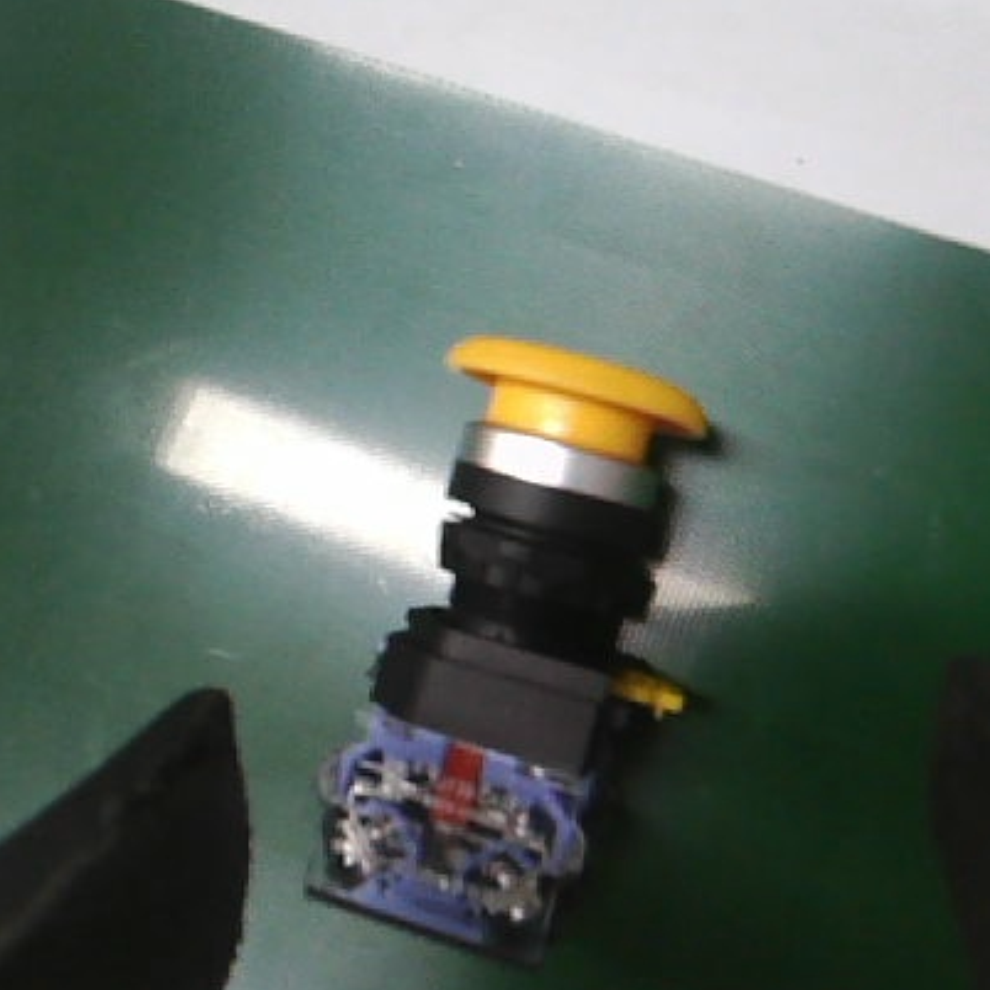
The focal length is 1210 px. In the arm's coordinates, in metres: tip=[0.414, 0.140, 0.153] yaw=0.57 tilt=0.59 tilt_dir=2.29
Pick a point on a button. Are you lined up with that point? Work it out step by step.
Button: pixel (511, 663)
Spot straight below the gripper: (652, 750)
Error right in the picture ~ -0.015 m
Error up in the picture ~ 0.012 m
Picture right, in the arm's axes = (cos(yaw), sin(yaw)) = (cos(0.57), sin(0.57)) = (0.842, 0.540)
Picture up, in the arm's axes = (-sin(yaw), cos(yaw)) = (-0.540, 0.842)
Move = error right * picture right + error up * picture up = -0.015 * (0.842, 0.540) + 0.012 * (-0.540, 0.842) = (-0.019, 0.002) m
Goal = tip + move = (0.414, 0.140) + (-0.019, 0.002) = (0.395, 0.142) m
Length of the move = sqrt((-0.019)**2 + 0.002**2) = 0.019 m
Lined up (within 0.02 m)? 0.019 < 0.02, so yes
